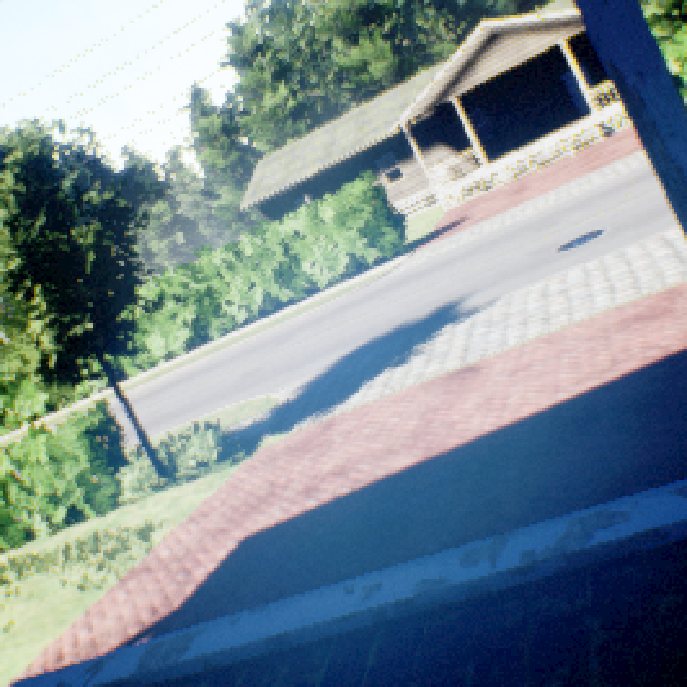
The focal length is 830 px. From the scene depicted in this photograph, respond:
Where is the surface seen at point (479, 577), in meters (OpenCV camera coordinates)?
(0.60, 1.04, 3.93)

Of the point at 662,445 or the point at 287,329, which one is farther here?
the point at 287,329

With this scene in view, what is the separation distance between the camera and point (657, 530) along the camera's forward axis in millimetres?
3662

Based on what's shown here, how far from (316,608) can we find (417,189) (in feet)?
131

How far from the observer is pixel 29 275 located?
40.6 ft

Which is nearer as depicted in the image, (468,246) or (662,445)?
(662,445)

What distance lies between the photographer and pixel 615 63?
3.09 metres

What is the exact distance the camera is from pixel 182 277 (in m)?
31.8

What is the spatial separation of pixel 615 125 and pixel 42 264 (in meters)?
29.1

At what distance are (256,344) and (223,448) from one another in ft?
40.3

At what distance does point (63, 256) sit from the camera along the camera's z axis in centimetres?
1264

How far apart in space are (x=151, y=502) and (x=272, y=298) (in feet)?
58.9

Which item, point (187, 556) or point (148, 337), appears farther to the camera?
point (148, 337)

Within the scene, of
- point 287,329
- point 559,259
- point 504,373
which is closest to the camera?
point 504,373

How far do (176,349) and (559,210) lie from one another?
53.3ft

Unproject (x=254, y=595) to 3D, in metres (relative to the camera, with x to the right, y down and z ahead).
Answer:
(-0.81, 2.16, 7.44)

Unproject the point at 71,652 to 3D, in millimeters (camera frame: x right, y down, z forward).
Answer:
(-2655, 2941, 8152)

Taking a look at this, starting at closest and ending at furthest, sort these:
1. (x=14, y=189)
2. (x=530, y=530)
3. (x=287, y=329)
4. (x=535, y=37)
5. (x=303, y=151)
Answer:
1. (x=530, y=530)
2. (x=14, y=189)
3. (x=287, y=329)
4. (x=535, y=37)
5. (x=303, y=151)

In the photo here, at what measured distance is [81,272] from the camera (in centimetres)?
1255

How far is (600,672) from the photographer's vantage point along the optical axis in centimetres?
314

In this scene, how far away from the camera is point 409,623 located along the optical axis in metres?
4.00

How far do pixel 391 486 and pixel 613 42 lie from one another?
625 cm

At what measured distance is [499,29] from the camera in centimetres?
3488
